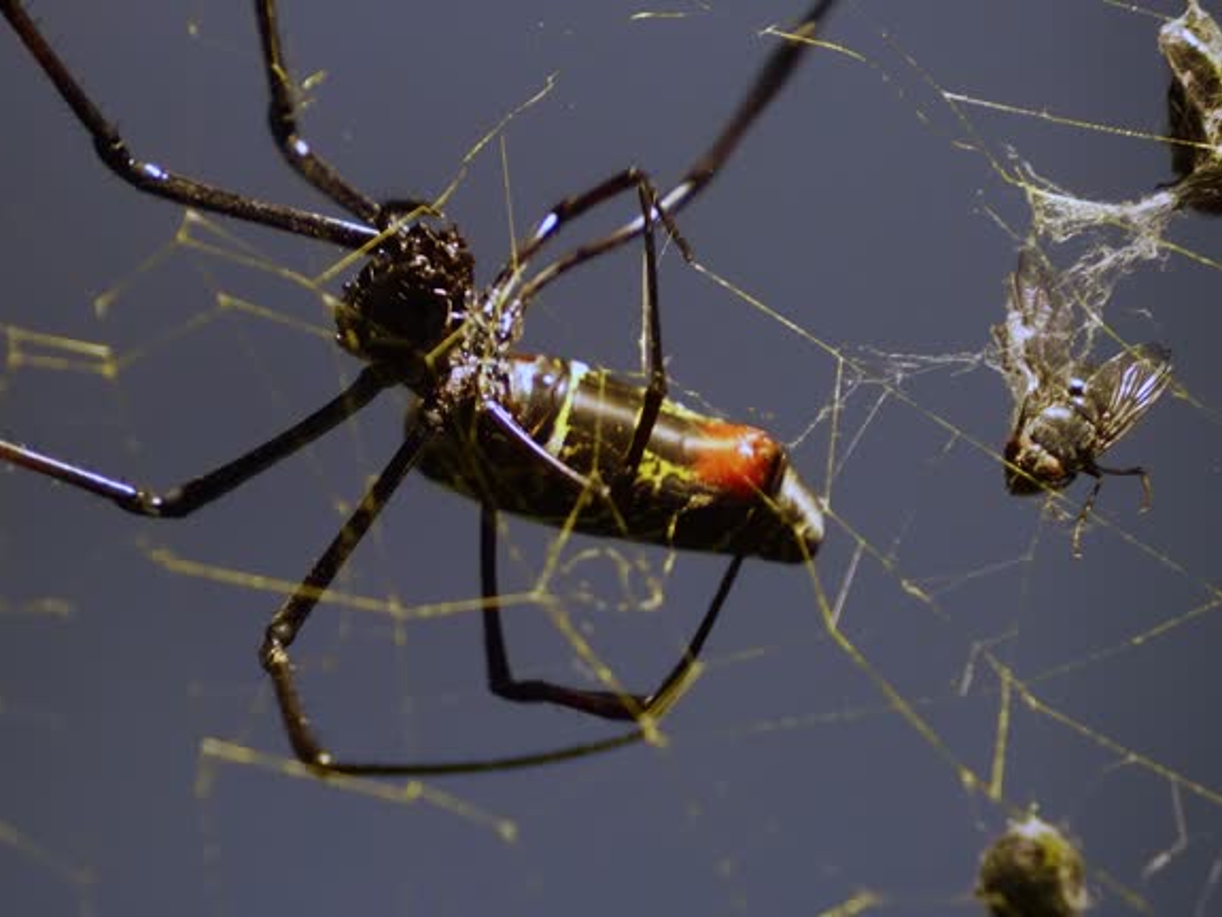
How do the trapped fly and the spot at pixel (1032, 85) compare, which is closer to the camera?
The trapped fly.
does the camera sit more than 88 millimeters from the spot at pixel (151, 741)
Yes.
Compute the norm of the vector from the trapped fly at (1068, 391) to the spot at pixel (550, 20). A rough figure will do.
41 millimeters.
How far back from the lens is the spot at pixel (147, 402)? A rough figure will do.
139 millimeters.
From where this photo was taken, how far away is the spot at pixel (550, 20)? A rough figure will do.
129 millimeters.
